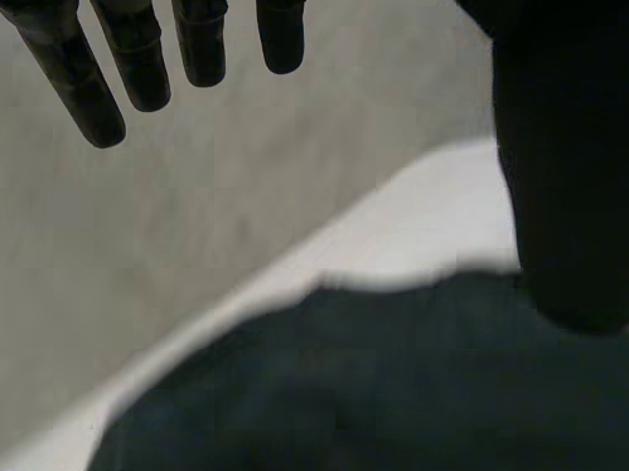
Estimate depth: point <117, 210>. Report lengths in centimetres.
65 centimetres

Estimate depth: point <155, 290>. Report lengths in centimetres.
68 centimetres

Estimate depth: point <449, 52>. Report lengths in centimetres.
105 centimetres

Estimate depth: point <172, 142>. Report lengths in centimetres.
70 centimetres

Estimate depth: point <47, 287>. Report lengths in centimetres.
60 centimetres

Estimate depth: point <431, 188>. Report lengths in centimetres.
82 centimetres

